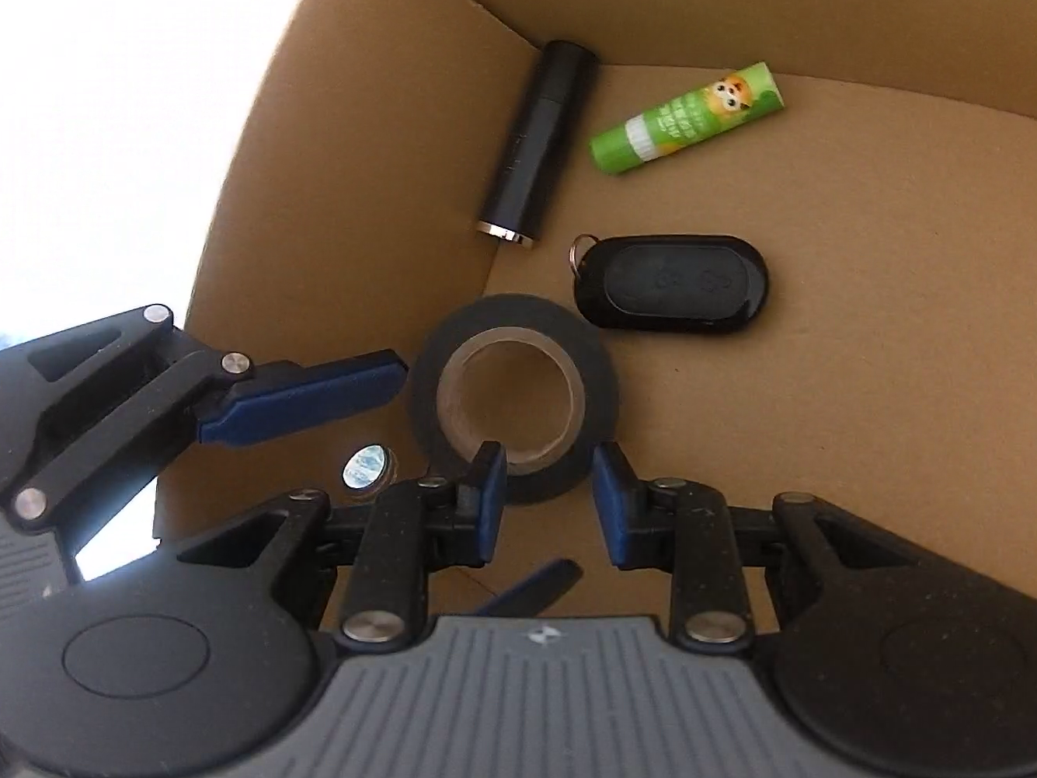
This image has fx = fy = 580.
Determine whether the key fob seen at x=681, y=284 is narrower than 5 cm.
Yes.
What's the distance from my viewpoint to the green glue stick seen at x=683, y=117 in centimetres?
17.7 cm.
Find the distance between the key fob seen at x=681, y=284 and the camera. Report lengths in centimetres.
17.1 cm.
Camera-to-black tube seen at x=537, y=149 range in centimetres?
20.0 cm.
